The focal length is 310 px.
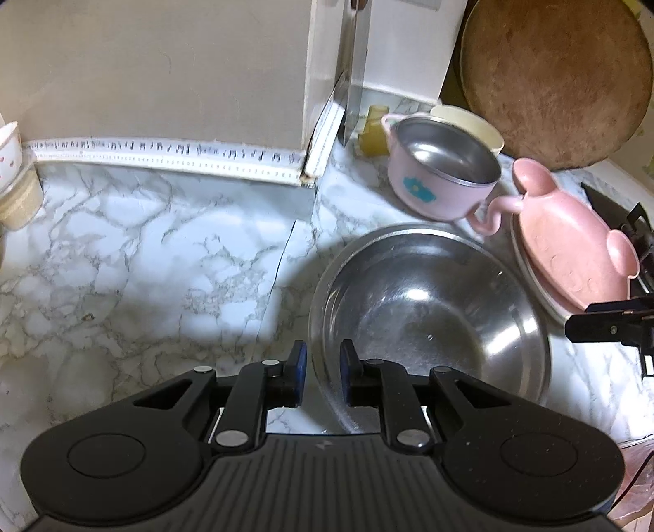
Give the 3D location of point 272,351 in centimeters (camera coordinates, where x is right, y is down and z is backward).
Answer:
(-4.2, 6.7, -23.2)

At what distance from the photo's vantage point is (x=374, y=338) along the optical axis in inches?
7.99

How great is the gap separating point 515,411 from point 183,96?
0.295 m

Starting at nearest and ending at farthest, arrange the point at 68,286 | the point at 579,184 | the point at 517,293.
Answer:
1. the point at 517,293
2. the point at 68,286
3. the point at 579,184

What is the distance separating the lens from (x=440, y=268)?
0.222m

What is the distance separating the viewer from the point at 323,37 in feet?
0.656

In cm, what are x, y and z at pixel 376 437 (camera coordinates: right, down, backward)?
(1.1, 3.8, -6.0)

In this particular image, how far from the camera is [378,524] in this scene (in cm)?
3.7

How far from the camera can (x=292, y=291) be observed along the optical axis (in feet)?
0.868

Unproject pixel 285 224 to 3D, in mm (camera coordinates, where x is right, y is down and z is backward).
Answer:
(-41, -41, -302)

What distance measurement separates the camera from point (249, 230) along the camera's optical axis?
296mm

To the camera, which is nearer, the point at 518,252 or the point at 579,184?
the point at 518,252

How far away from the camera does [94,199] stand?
30.4cm

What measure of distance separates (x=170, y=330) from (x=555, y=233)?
0.440m

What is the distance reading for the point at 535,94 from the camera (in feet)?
1.112

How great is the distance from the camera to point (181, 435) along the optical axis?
0.185ft

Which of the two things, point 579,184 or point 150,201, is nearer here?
point 150,201

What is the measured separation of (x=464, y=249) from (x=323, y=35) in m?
0.201

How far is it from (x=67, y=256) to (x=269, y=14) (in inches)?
12.28

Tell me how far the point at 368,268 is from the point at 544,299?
206mm

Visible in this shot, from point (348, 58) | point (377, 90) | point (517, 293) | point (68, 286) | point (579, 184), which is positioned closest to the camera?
point (517, 293)

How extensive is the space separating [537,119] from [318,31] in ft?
1.318

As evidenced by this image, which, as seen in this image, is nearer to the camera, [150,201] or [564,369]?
[564,369]
